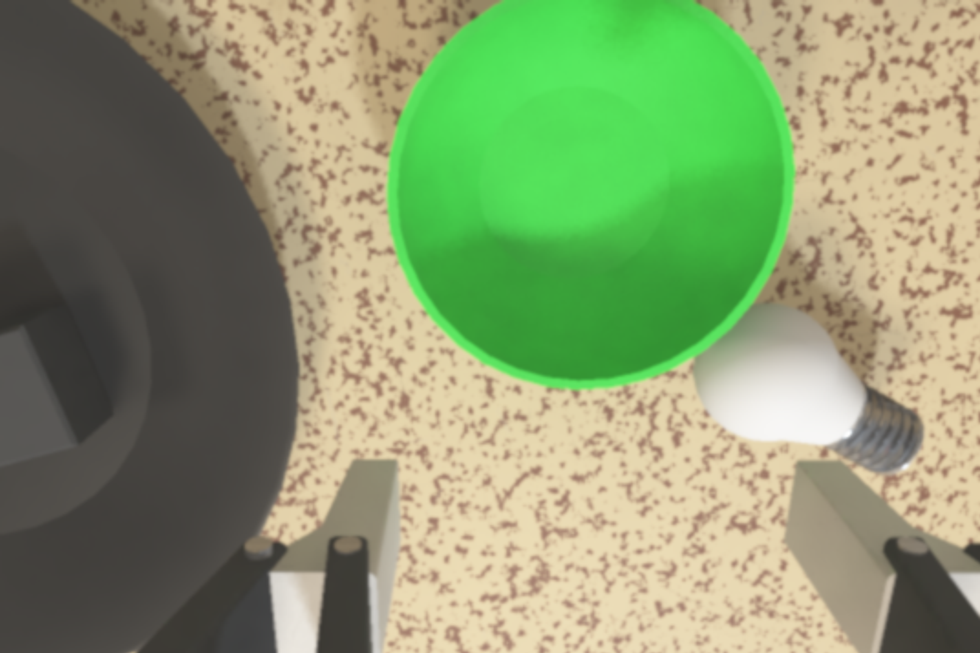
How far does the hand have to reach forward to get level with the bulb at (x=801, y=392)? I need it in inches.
2.7 in

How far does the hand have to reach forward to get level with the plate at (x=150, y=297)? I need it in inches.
4.3 in

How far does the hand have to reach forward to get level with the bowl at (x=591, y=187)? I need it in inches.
4.4 in

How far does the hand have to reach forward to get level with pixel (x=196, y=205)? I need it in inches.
4.0 in

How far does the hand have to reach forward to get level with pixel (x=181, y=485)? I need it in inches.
3.9 in

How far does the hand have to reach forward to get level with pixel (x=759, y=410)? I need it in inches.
2.8 in

